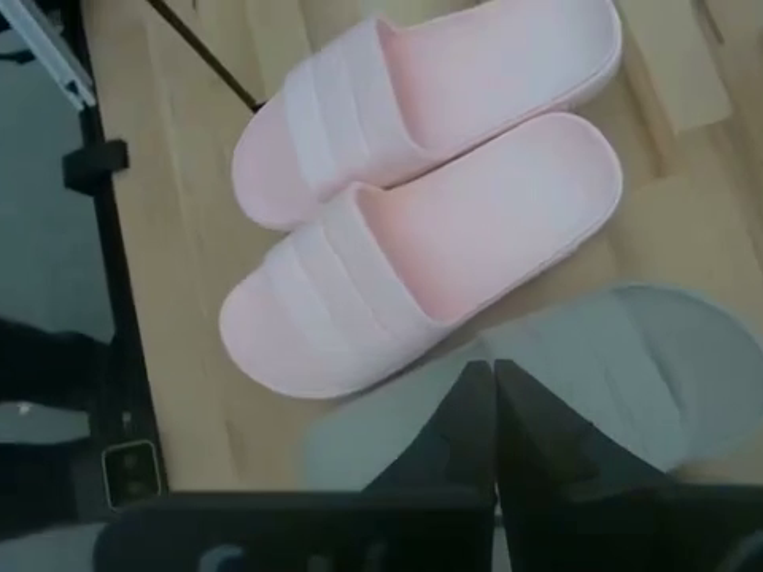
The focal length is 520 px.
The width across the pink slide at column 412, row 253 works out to nine centimetres.
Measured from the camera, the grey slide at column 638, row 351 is twenty-five centimetres away.
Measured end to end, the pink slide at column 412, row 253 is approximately twenty-five centimetres.
